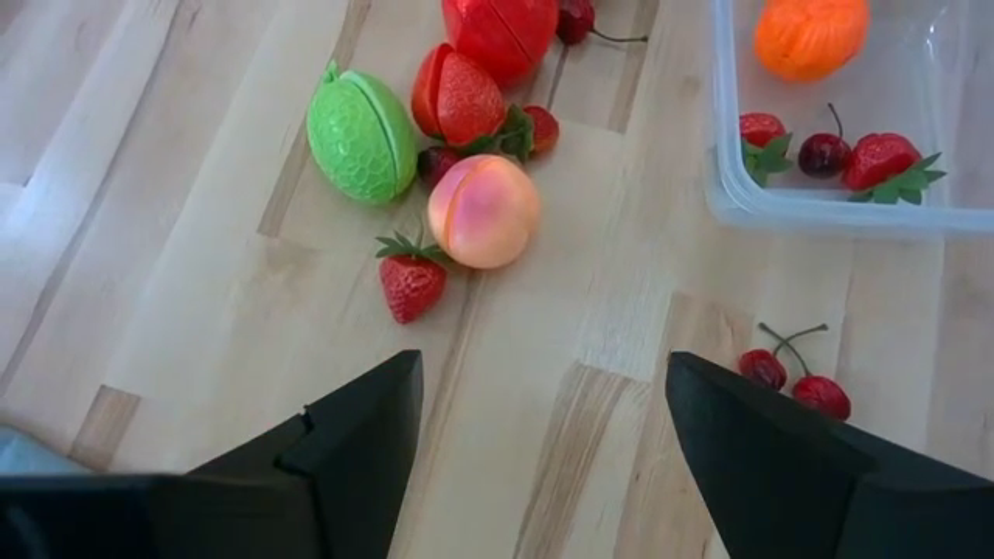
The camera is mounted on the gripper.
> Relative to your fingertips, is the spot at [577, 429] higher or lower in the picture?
Lower.
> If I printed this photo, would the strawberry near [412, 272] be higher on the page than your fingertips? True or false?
True.
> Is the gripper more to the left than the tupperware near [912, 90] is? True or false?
True.
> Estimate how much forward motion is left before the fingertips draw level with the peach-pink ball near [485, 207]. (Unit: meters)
About 0.129 meters.
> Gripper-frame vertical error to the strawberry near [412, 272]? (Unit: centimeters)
2.2 centimeters down.
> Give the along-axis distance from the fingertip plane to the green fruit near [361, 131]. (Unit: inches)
About 5.8 inches.
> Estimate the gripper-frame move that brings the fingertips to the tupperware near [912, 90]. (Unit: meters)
0.223 meters to the right / 0.063 meters up / 0.209 meters forward.
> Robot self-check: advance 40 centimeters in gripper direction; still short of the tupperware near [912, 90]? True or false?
False.
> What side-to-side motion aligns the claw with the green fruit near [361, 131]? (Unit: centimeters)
7.6 centimeters to the left.
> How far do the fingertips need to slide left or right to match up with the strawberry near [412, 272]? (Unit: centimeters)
5.4 centimeters to the left.
